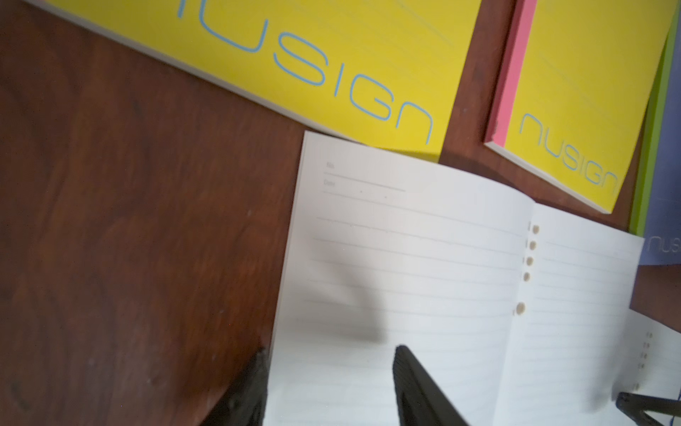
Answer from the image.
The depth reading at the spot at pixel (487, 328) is 6 inches.
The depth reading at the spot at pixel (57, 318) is 3 inches.
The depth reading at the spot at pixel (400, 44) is 4 inches.
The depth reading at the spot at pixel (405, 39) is 4 inches.
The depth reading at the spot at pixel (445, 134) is 5 inches.
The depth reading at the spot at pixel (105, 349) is 3 inches.
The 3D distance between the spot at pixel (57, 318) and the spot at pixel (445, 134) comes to 6 inches.
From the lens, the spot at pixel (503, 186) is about 5 inches away.
